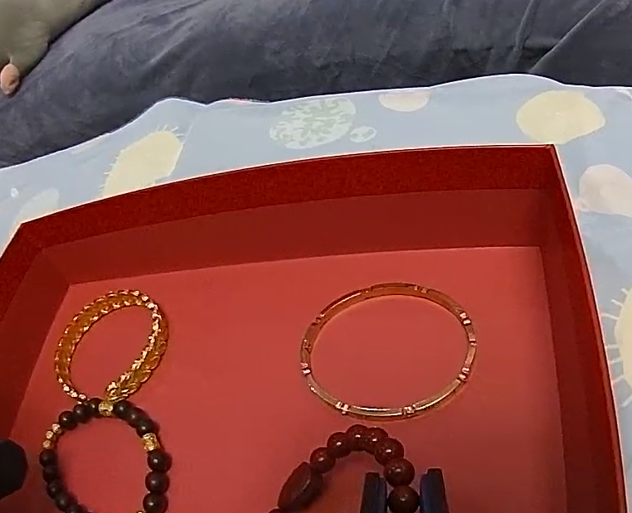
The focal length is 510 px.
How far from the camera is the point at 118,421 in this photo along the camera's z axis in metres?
0.189

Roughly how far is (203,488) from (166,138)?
24.5 centimetres

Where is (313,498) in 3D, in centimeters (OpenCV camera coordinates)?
(-0.2, 7.4, 14.7)

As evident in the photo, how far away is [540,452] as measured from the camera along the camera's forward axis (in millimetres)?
135

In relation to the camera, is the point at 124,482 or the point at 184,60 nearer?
the point at 124,482

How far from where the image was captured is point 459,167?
172 mm

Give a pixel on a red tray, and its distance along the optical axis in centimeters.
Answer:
[284,179], 19.1 centimeters

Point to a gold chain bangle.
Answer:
[111,346]

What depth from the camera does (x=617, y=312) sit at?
0.528 feet

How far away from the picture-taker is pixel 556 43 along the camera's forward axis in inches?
23.34

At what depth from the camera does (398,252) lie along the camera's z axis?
0.673 ft

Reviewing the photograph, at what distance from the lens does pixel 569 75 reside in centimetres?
61.3

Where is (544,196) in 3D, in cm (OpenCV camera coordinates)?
(7.9, -2.4, 16.8)

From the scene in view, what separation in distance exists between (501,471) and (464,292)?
6.9cm

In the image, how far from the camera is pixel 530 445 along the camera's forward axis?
13.8cm

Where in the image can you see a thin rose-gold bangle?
(390, 350)

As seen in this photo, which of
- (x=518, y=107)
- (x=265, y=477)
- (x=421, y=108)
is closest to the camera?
(x=265, y=477)

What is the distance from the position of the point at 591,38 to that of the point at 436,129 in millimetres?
486

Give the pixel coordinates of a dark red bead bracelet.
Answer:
(310, 489)

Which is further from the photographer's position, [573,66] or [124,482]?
[573,66]

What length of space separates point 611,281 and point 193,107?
298mm
